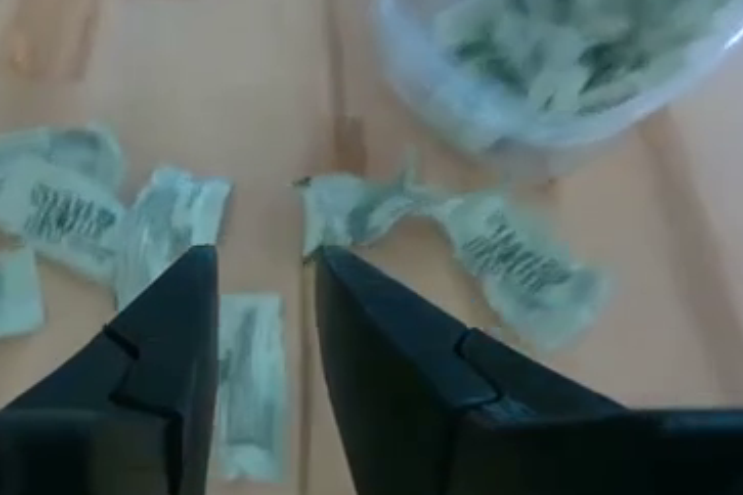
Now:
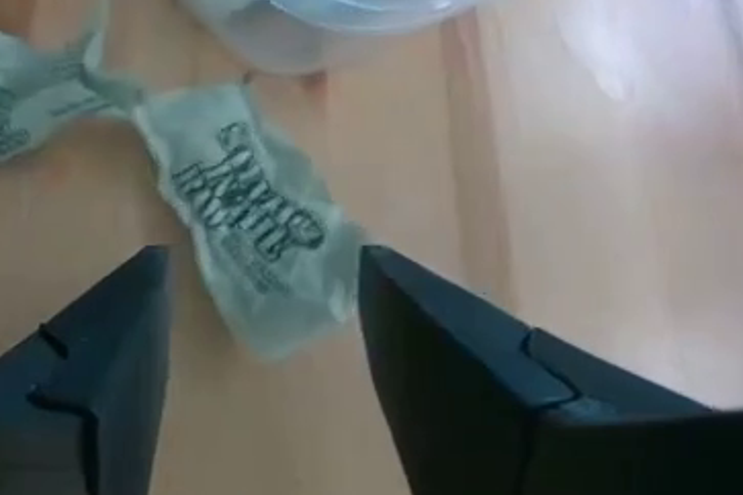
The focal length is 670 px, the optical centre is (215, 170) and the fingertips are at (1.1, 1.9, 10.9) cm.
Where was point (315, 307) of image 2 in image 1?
[569, 317]
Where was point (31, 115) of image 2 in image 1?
[380, 217]
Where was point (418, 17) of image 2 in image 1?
[610, 131]
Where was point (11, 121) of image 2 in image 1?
[369, 221]
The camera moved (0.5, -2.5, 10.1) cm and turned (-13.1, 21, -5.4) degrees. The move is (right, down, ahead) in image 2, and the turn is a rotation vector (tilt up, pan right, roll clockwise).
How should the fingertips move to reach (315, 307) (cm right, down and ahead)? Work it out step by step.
In image 1: (569, 317)
Lens distortion: small
Without the rotation = (569, 317) rotated by (13.1, -21, 5.4) degrees = (284, 171)
Parallax in y = 171 − 307 = -136 px
Pixels from centre = 171 − 170 = 1 px
Depth = (focal length × move down − pixels from centre × move ahead) ÷ parallax = (670 × (-2.5) − 1 × 10.1) ÷ (-136) = (-1675 − 10.1) ÷ (-136) = -1685.1 ÷ (-136) = 12.4 cm
Right of the camera = (x − centre x) × depth ÷ focal length = (315 − 215) × 12.4 ÷ 670 = 1.9 cm
Down from the camera = (y − centre y) × depth ÷ focal length = (307 − 170) × 12.4 ÷ 670 = 2.5 cm
Offset = (right, down, depth) − fingertips = (1.9, 2.5, 12.4) − (1.1, 1.9, 10.9) = (0.8, 0.6, 1.5) cm
Would closing now pinch that exact spot? maybe
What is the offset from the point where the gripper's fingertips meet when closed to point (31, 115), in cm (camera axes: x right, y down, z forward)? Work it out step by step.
In image 1: (380, 217)
Lens distortion: small
Without the rotation = (380, 217) rotated by (13.1, -21, 5.4) degrees = (133, 66)
Parallax in x = 133 − 31 = 102 px
Pixels from centre = 133 − 215 = -82 px
Depth = (focal length × move right − pixels from centre × move ahead) ÷ parallax = (670 × 0.5 − (-82) × 10.1) ÷ 102 = (335 − (-828.2)) ÷ 102 = 1163.2 ÷ 102 = 11.4 cm
Right of the camera = (x − centre x) × depth ÷ focal length = (31 − 215) × 11.4 ÷ 670 = -3.1 cm
Down from the camera = (y − centre y) × depth ÷ focal length = (115 − 170) × 11.4 ÷ 670 = -0.9 cm
Offset = (right, down, depth) − fingertips = (-3.1, -0.9, 11.4) − (1.1, 1.9, 10.9) = (-4.2, -2.8, 0.5) cm
Would closing now pinch that exact spot? no
